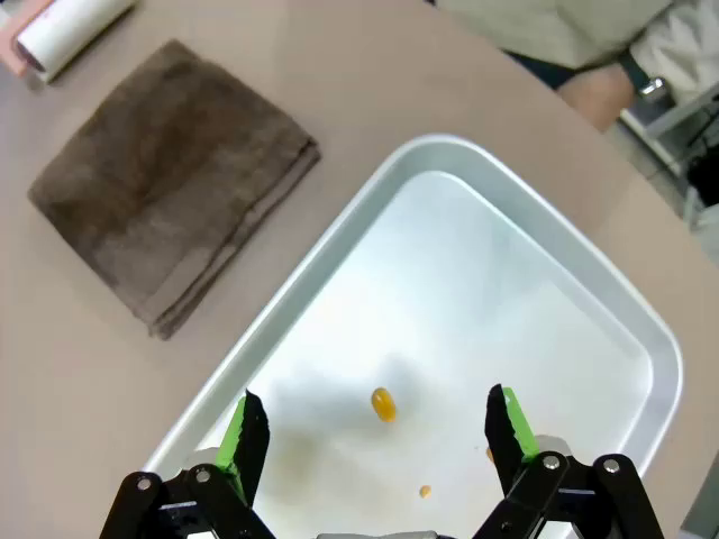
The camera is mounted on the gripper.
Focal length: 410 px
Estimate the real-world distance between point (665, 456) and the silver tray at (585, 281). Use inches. approximately 7.4 in
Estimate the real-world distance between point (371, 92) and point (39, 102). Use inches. approximately 11.0 in
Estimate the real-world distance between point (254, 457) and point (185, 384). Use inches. approximately 5.4 in
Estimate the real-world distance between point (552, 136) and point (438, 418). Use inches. approximately 9.4 in
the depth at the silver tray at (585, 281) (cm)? approximately 27.4 cm
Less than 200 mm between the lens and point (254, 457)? yes
